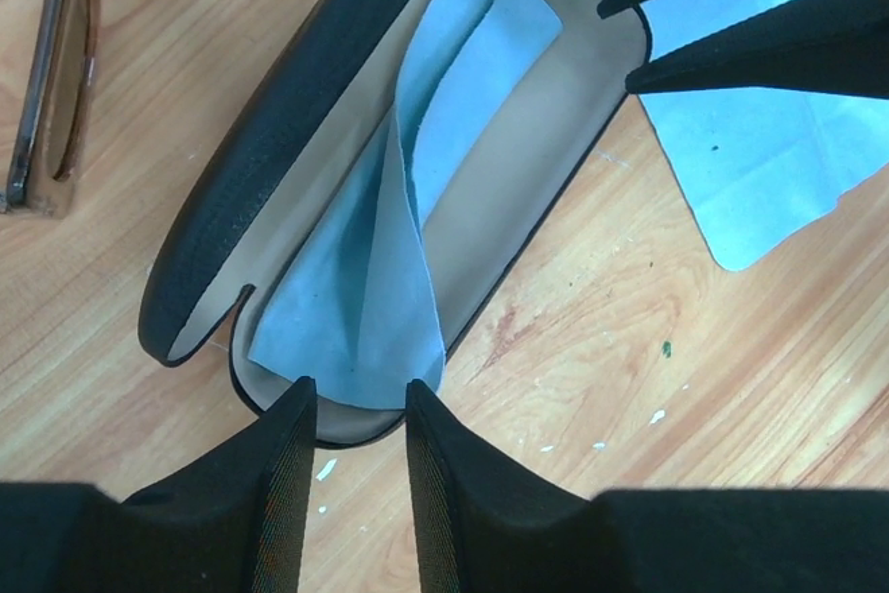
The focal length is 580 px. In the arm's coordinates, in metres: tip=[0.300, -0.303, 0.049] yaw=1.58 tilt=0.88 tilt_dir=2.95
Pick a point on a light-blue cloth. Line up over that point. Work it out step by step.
Light-blue cloth: at (768, 148)
Where the gripper would land: (346, 381)
Error right in the image ≈ 0.165 m
Error up in the image ≈ 0.082 m
Image right, in the arm's axes = (cos(yaw), sin(yaw)) = (cos(1.58), sin(1.58)) = (-0.009, 1.000)
Image up, in the arm's axes = (-sin(yaw), cos(yaw)) = (-1.000, -0.009)
Move = error right · image right + error up · image up = 0.165 · (-0.009, 1.000) + 0.082 · (-1.000, -0.009) = (-0.083, 0.164) m
Goal = tip + move = (0.300, -0.303) + (-0.083, 0.164) = (0.217, -0.139) m
Distance to move = √((-0.083)² + 0.164²) = 0.184 m
Lined up before the move (within 0.02 m)? 0.184 ≥ 0.02, so no
